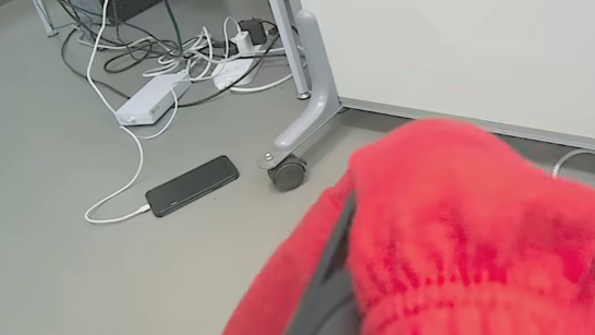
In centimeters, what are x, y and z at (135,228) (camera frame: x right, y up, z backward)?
(-26.5, -10.2, -95.7)

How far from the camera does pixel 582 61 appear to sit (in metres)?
0.63

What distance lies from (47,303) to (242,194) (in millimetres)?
328

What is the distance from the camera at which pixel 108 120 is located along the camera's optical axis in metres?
1.31

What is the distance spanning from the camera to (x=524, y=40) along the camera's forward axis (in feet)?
2.19

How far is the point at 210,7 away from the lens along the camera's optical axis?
186.1 cm

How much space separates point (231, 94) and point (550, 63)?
775 mm

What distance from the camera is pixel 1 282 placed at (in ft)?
3.09

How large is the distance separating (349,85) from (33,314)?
59.9cm

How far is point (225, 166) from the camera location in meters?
1.02

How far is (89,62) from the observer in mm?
1633

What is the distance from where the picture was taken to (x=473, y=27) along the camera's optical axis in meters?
0.71

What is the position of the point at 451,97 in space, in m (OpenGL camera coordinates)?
(0.239, 0.110, -0.807)

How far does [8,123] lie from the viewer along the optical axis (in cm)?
144.7

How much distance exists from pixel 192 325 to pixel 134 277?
0.520 feet

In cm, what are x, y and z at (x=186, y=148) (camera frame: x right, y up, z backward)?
(-21.5, 3.7, -112.5)
